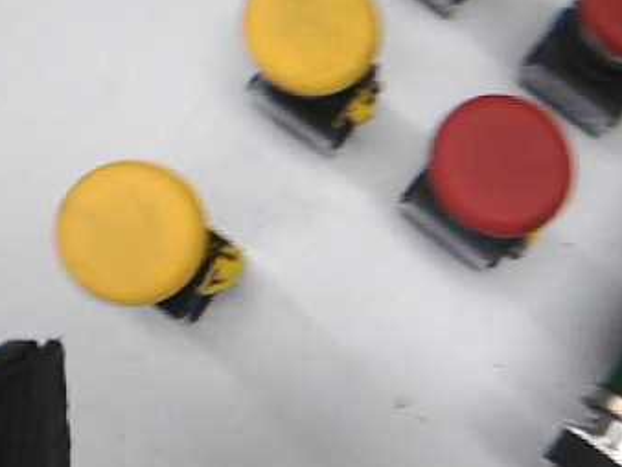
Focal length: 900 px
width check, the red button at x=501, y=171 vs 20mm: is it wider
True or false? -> true
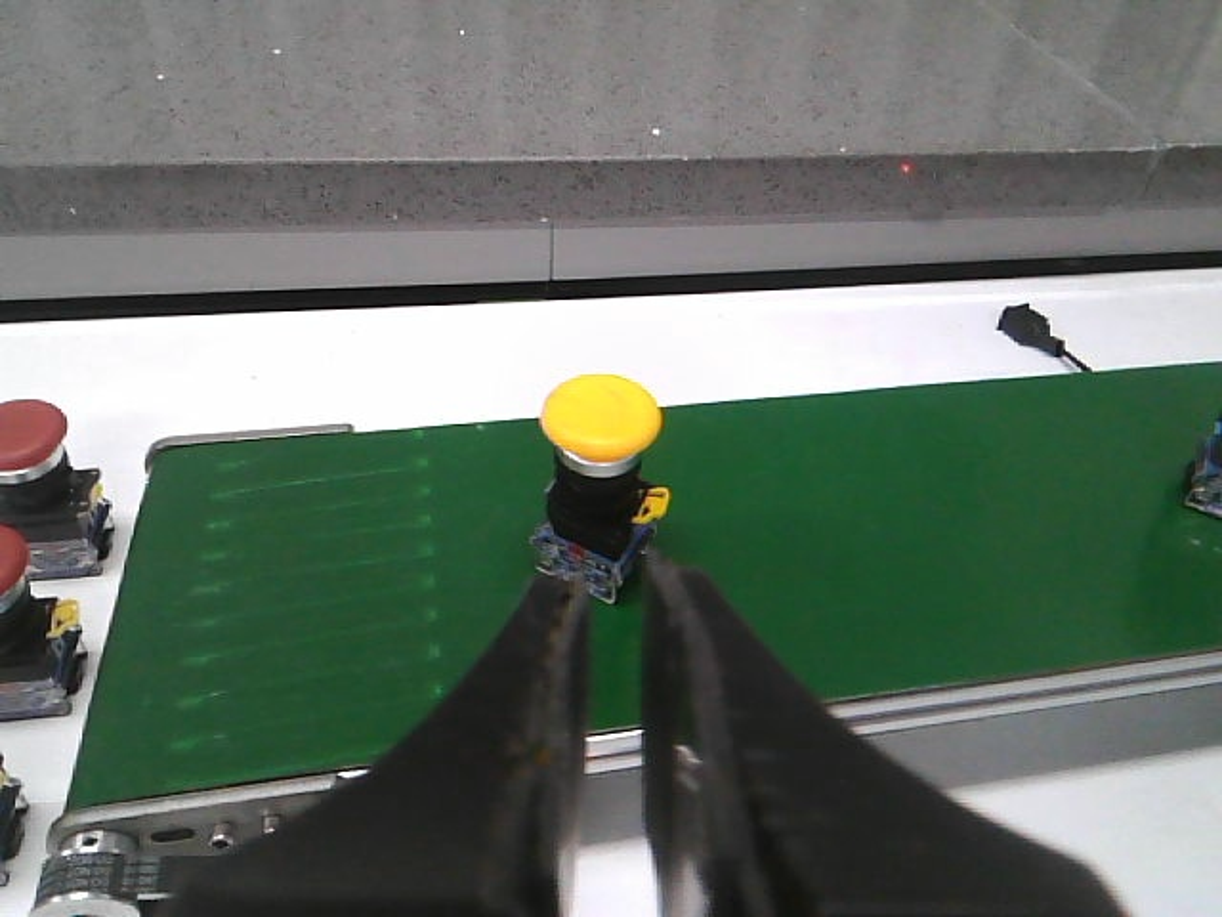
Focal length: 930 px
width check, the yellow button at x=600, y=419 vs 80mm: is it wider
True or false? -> false
